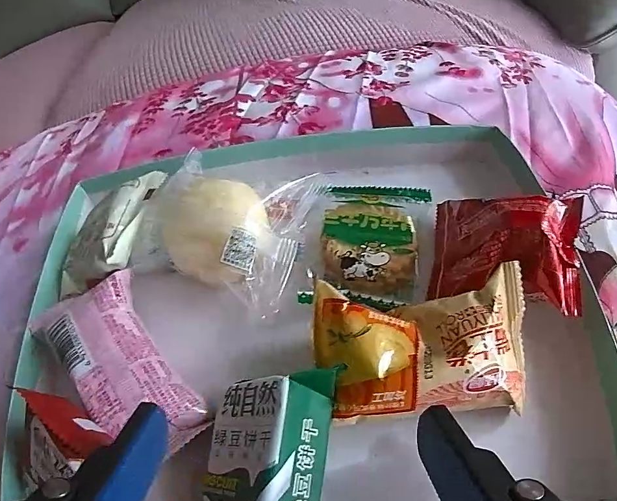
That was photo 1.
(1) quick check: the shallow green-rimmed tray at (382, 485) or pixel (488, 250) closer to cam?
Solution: The shallow green-rimmed tray at (382, 485)
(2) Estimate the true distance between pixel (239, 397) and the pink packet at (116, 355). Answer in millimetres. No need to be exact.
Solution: 59 millimetres
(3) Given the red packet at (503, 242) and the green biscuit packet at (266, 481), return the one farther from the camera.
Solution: The red packet
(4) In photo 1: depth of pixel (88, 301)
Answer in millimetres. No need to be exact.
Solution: 172 millimetres
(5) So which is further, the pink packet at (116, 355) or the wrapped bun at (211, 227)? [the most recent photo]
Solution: The wrapped bun
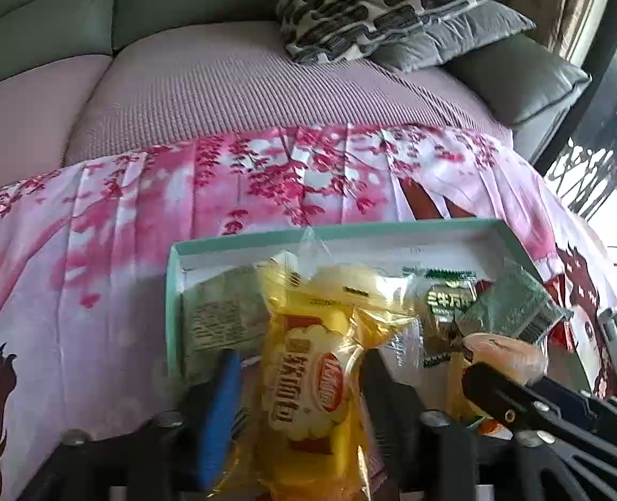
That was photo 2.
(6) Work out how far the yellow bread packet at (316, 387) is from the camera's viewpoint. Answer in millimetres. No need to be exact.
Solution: 99 millimetres
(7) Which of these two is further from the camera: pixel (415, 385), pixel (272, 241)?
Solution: Pixel (272, 241)
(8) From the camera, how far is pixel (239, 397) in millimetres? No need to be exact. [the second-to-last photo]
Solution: 146 millimetres
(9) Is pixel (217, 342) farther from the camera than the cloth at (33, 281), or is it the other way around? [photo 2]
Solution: The cloth at (33, 281)
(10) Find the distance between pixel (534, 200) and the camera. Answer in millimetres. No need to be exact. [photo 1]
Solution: 164 millimetres
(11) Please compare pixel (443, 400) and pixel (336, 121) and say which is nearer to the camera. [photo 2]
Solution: Pixel (443, 400)
